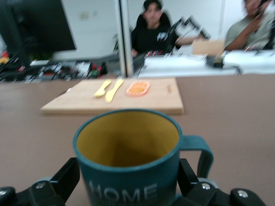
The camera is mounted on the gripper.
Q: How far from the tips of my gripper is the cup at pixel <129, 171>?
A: ~8 centimeters.
